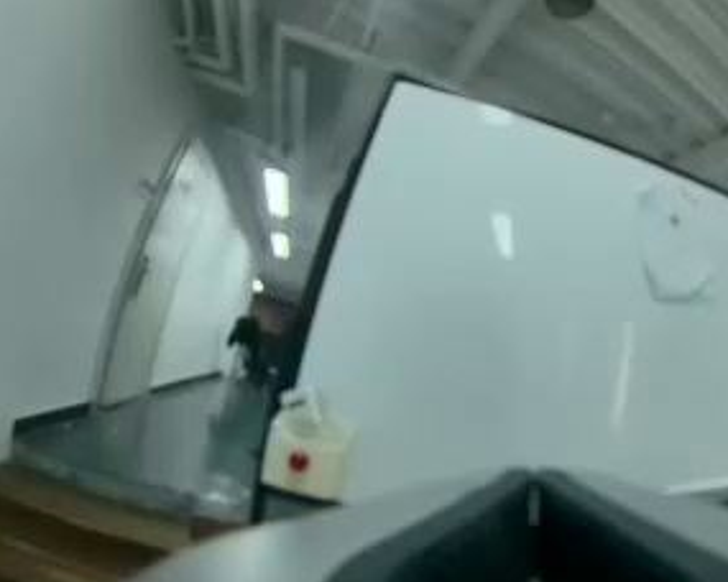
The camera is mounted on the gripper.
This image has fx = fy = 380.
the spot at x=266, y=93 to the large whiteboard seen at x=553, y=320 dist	2.89 meters
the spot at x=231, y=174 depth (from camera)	4.50 meters
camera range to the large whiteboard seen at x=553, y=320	0.71 meters
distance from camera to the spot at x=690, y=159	1.91 meters
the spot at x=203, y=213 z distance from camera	3.97 meters
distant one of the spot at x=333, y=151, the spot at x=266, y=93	the spot at x=333, y=151
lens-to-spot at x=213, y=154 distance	3.68 meters
